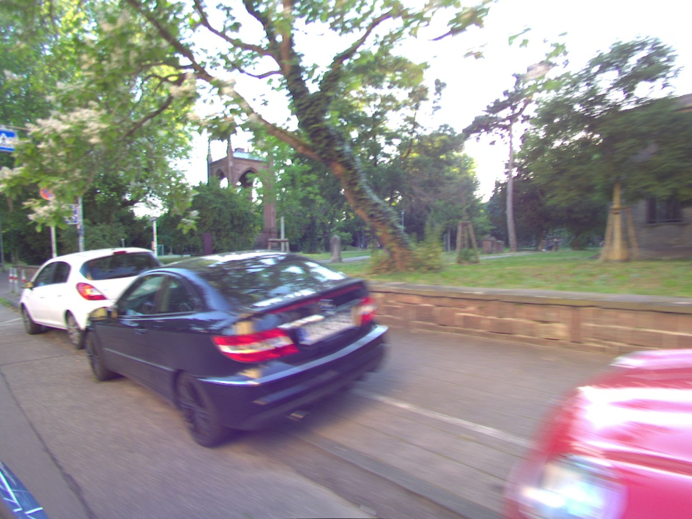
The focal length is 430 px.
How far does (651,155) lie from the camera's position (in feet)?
45.1

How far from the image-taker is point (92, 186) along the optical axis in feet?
34.2

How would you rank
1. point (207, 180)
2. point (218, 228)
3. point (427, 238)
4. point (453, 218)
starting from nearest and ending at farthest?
1. point (427, 238)
2. point (218, 228)
3. point (207, 180)
4. point (453, 218)

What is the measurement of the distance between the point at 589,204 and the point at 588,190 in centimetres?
2770

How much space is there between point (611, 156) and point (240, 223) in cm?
2568

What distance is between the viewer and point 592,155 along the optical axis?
43.4 ft

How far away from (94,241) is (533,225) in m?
38.1

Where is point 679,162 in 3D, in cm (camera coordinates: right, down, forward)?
(851, -241, 1112)

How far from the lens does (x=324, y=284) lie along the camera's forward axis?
352cm

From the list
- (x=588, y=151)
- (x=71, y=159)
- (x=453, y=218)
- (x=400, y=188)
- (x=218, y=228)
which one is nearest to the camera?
(x=71, y=159)

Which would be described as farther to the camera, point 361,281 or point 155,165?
point 155,165

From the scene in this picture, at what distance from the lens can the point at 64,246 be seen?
89.2 feet

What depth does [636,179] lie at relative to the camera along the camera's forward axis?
14.6 m

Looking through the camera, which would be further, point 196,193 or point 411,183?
point 411,183

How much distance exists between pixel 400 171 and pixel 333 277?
988 inches

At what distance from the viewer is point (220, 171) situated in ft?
138

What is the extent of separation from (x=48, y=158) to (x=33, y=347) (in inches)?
156

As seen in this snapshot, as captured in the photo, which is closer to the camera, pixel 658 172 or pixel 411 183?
pixel 658 172

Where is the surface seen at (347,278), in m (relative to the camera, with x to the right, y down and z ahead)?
(0.02, 0.16, 3.84)

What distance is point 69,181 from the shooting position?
410 inches

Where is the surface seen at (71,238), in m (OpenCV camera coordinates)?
(-15.26, -1.12, 23.80)

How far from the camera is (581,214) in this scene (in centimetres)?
3904

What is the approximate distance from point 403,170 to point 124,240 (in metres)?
18.6
